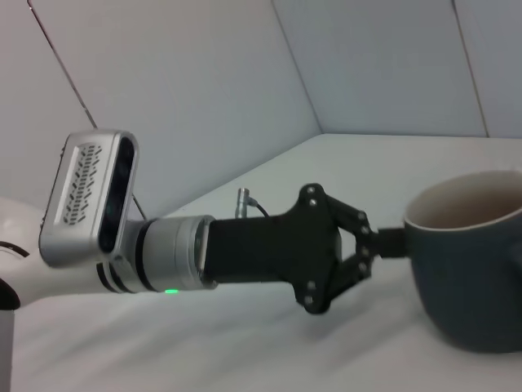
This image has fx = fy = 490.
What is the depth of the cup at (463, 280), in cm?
30.7
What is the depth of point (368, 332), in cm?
36.0
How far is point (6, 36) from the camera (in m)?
0.71
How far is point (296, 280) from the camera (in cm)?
31.7
